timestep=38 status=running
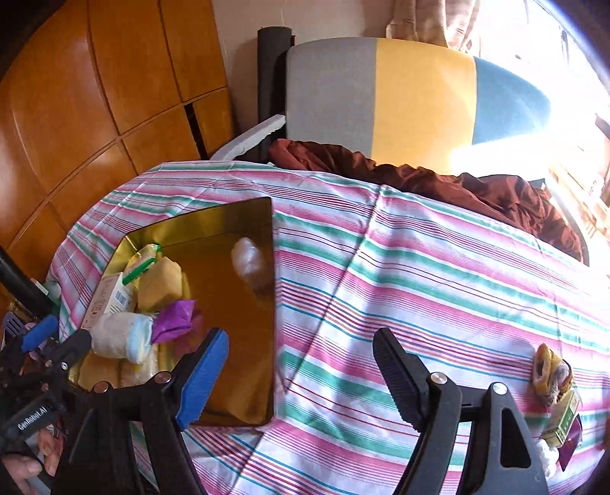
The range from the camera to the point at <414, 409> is 6.2cm.
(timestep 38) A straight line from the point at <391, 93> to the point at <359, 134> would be 21.6cm long.
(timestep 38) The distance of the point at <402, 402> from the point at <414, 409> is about 1.1cm.
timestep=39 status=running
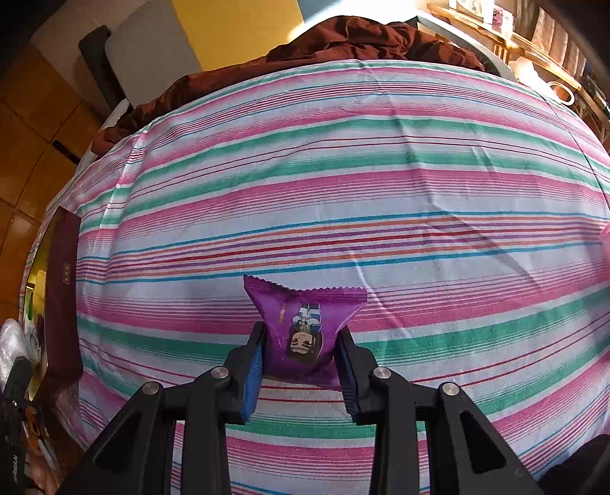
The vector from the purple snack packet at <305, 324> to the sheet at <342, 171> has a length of 12.3cm.
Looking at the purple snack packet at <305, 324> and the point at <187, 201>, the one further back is the point at <187, 201>.
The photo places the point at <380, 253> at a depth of 14.0cm.
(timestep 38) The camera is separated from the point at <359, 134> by 78.1cm.
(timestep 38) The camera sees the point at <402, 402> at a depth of 7.3cm.
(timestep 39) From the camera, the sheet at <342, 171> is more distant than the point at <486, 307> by 5.4cm.
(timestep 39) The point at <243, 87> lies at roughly 24.6cm from the camera.
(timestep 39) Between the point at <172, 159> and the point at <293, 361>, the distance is 25.7cm.
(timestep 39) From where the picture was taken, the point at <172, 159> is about 22.5cm away.
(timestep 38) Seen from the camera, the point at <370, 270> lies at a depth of 28.5cm.
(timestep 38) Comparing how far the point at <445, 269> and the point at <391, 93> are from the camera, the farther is the point at <391, 93>.
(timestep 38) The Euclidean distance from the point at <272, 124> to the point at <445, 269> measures 84.0cm.
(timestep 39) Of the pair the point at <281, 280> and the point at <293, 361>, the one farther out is the point at <281, 280>.
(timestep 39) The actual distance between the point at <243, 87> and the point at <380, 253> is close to 29.1cm.
